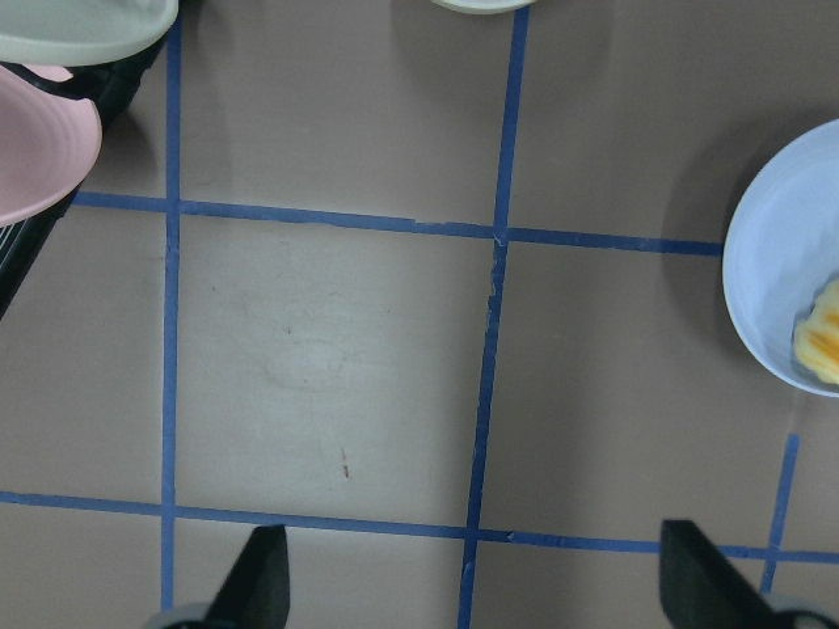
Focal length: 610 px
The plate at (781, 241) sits 0.445 m from the camera.
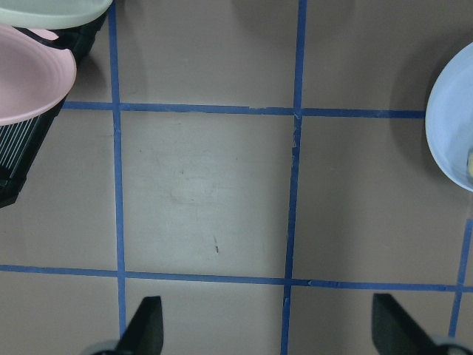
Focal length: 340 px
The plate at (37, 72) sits 0.411 m from the camera.
